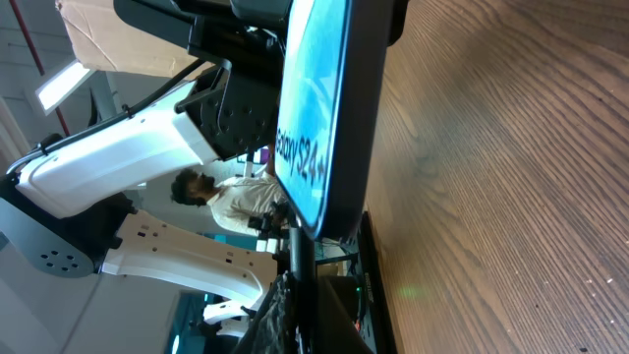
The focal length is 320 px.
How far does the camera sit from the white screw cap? Not found.
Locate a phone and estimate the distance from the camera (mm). 314,108, 64mm
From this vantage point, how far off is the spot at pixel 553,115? 205mm.
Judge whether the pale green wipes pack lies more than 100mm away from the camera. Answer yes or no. Pale green wipes pack not found.
